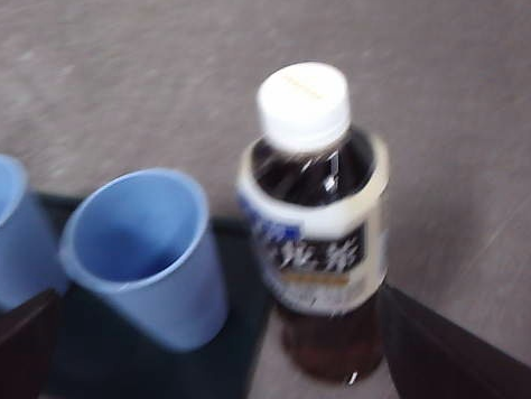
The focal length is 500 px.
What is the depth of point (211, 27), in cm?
59.1
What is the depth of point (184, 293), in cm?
27.6
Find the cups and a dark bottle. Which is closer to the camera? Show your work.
Cups: at (143, 250), depth ≈ 34.2 cm
Dark bottle: at (315, 230), depth ≈ 18.9 cm
Compare the depths: 18.9 < 34.2
Answer: dark bottle
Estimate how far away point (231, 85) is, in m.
0.51
